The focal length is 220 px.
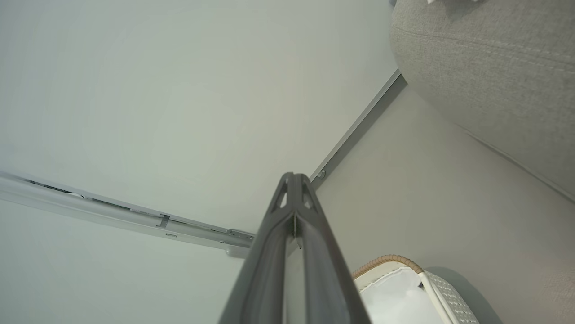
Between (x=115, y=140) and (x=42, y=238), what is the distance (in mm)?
304

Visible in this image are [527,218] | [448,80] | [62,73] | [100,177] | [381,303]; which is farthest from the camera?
[100,177]

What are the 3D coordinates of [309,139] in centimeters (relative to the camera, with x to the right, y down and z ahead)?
(7.6, -7.4, 72.4)

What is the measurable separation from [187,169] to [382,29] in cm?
70.7

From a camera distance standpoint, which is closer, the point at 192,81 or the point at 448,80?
the point at 448,80

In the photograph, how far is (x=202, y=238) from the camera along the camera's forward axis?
79.2 centimetres

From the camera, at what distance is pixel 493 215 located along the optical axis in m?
0.381

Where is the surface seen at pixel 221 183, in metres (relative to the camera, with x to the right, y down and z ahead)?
(-0.232, 0.076, 0.782)

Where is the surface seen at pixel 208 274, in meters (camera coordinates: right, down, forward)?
(-0.253, 0.365, 0.708)

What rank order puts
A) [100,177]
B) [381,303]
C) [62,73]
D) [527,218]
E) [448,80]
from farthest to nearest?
[100,177], [62,73], [381,303], [527,218], [448,80]

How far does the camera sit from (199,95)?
599 mm

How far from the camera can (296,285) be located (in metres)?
0.784

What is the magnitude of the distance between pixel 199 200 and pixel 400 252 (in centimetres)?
66.7

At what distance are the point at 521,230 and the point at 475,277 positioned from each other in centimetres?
10.9

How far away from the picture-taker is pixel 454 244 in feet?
1.376

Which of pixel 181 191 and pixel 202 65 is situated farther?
pixel 181 191

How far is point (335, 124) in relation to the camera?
706 mm

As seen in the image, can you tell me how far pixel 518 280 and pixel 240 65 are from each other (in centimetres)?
69.7

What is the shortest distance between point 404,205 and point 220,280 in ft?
1.984

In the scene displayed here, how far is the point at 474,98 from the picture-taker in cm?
22.2

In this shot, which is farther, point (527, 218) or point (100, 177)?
point (100, 177)

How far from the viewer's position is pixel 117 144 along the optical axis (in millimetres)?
640

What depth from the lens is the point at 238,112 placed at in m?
0.642
